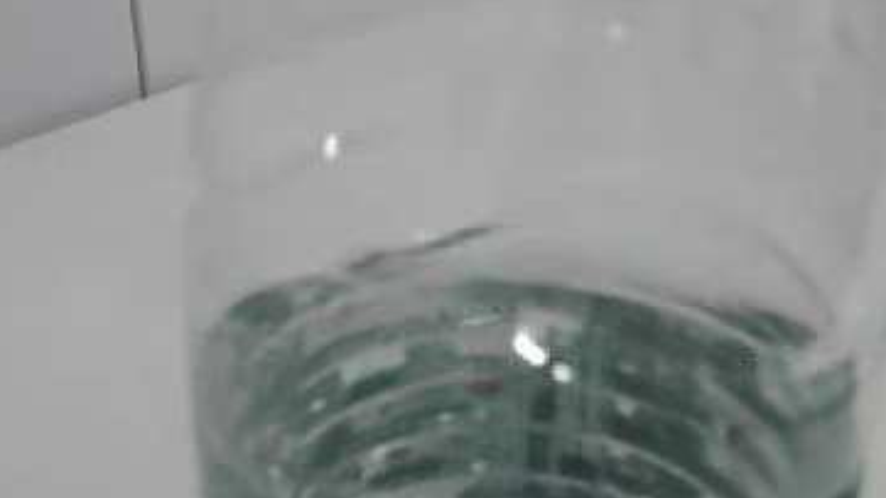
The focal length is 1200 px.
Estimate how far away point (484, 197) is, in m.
0.381
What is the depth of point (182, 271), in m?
0.322
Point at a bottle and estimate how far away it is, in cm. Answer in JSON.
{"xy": [541, 226], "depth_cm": 36.4}
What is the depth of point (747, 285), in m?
0.331
